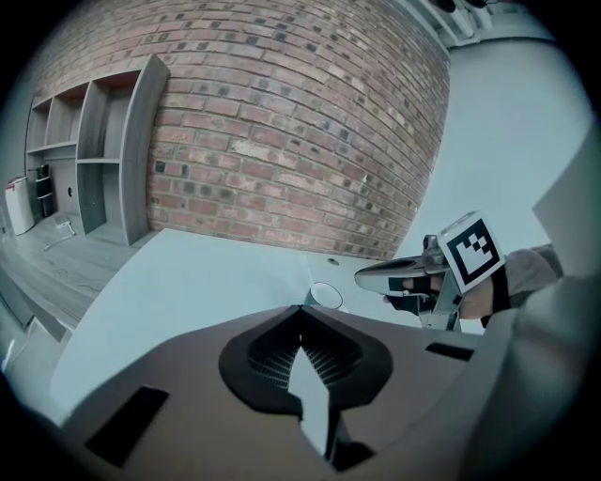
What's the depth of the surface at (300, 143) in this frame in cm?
roughly 43.8 centimetres
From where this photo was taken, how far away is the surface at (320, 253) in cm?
roughly 68.5 centimetres
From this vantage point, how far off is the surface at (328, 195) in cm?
roughly 55.9 centimetres
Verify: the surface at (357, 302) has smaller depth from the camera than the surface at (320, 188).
yep
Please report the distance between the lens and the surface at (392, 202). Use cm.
roughly 66.6 centimetres
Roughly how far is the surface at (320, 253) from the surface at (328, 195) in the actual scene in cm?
roughly 27.6 centimetres
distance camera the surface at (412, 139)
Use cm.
roughly 52.3 centimetres
